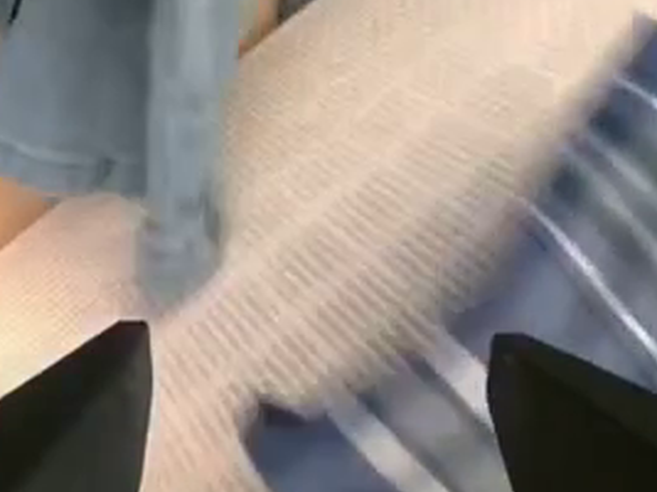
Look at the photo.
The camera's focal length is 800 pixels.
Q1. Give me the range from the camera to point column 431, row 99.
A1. Estimated at 25 centimetres.

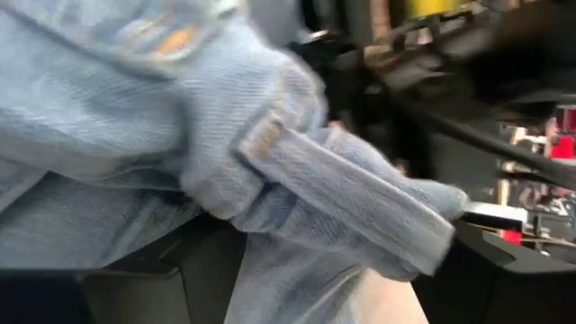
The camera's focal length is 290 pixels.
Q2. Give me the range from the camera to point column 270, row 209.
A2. Estimated at 8 centimetres.

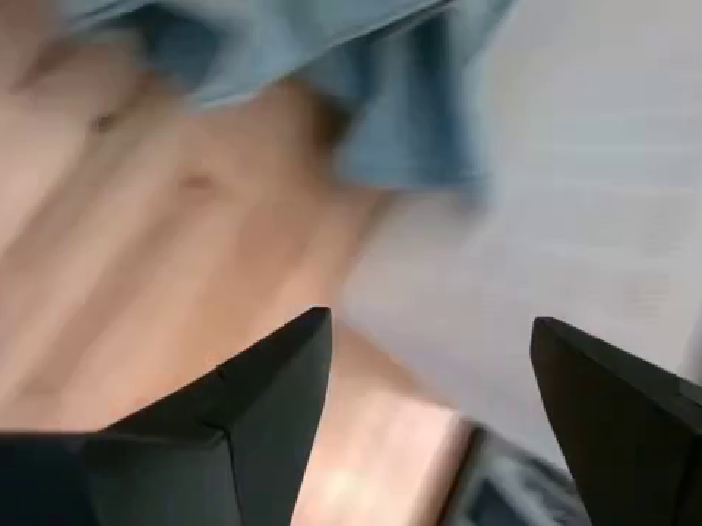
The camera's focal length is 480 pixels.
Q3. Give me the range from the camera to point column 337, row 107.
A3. Estimated at 30 centimetres.

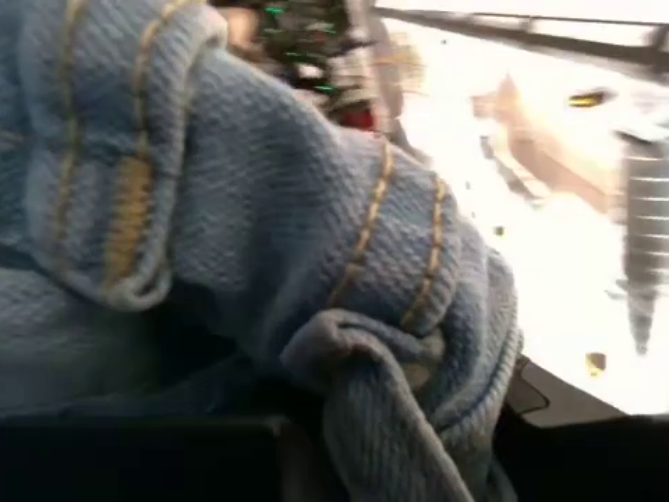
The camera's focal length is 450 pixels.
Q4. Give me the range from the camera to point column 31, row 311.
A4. Estimated at 8 centimetres.

